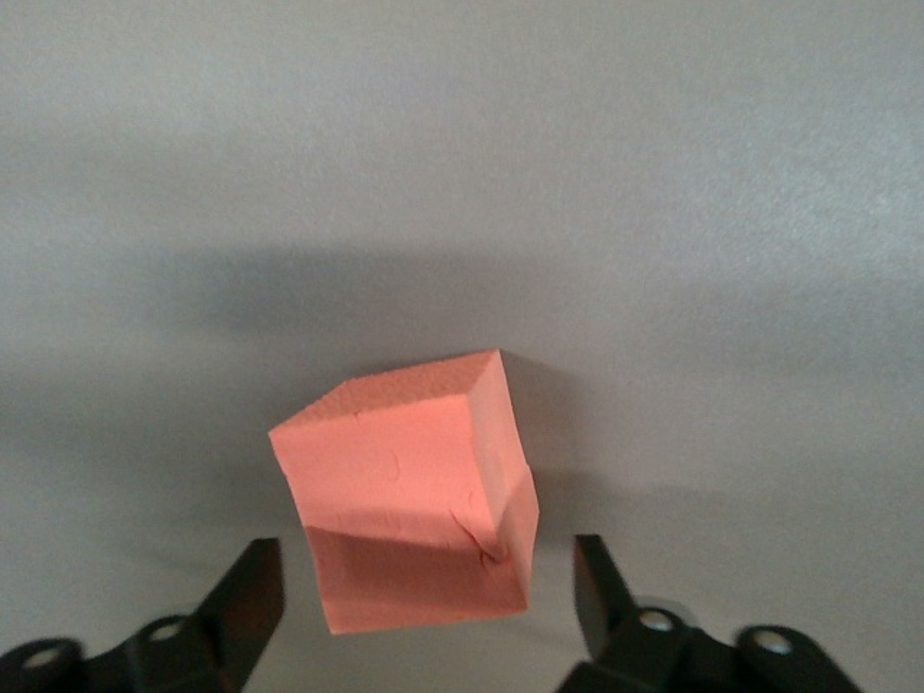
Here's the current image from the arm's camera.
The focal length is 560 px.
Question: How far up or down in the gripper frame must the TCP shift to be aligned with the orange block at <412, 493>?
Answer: Up: 24 mm.

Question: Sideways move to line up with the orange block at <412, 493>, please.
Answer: Left: 3 mm.

